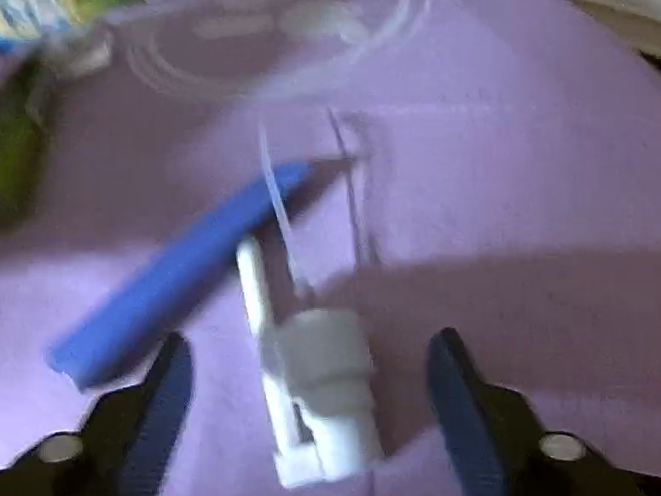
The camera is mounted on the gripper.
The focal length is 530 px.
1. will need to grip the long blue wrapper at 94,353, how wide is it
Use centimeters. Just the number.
1.6
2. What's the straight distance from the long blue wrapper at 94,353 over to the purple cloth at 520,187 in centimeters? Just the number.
14.0
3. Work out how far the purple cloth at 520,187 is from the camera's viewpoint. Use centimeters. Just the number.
16.2
